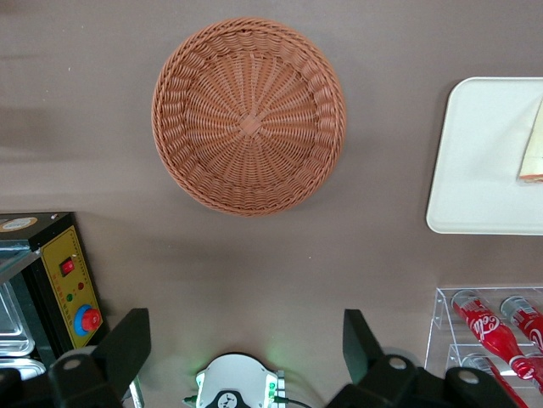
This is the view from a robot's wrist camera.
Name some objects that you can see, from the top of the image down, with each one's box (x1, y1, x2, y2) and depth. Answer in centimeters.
1. round brown wicker basket: [152, 18, 345, 216], 53.1 cm
2. white rectangular tray: [427, 77, 543, 235], 52.9 cm
3. black and yellow machine: [0, 212, 109, 367], 55.1 cm
4. clear acrylic rack: [425, 287, 543, 408], 69.6 cm
5. red soda bottle: [451, 290, 535, 380], 55.0 cm
6. red soda bottle: [501, 296, 543, 351], 62.8 cm

